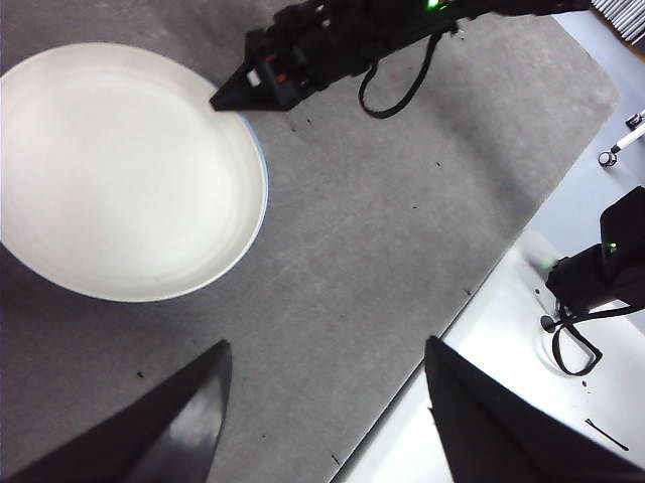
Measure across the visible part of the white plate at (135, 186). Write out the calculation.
Real size: about 18.8 cm
Edges: (132, 301), (135, 48)
Size in the image = sqrt((135 - 132)^2 + (301 - 48)^2) = 253 px
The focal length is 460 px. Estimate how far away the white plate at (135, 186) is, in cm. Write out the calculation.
Distance = focal length * real size / size in the image = 460 * 18.8 / 253 = 34.2 cm
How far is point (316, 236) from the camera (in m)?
0.436
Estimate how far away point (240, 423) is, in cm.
33.9
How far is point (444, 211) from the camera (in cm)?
52.0
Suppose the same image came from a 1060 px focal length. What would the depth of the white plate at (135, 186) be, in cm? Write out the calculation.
Distance = focal length * real size / size in the image = 1060 * 18.8 / 253 = 78.8 cm
